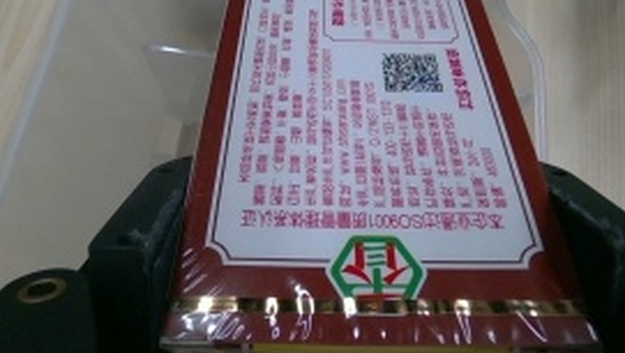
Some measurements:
What distance separates the surface at (483,51) from the box at (365,148) (centimetres)? Use a full sentence. Answer: A straight line from the surface at (483,51) to the box at (365,148) would be 3.5 centimetres long.
What distance separates the surface at (570,49) from the tub at (109,21) (centimetres)? Use a full sentence. Answer: A straight line from the surface at (570,49) to the tub at (109,21) would be 20.3 centimetres long.
What distance separates the surface at (291,206) from the surface at (68,102) (centimetres)? Use a full sentence. Answer: A straight line from the surface at (291,206) to the surface at (68,102) would be 8.5 centimetres long.
What distance separates the surface at (31,24) from the surface at (605,321) (centimetres)? Use a full sentence. Answer: A straight line from the surface at (31,24) to the surface at (605,321) would be 25.3 centimetres long.
Which is the more distant of the tub at (109,21) and the box at (365,148)? Use a full sentence. Answer: Of the tub at (109,21) and the box at (365,148), the more remote from the camera is the tub.
Please report the distance between the lens and the surface at (291,206). [centimetres] Use a full sentence. Answer: The range from the camera to the surface at (291,206) is 8.0 centimetres.
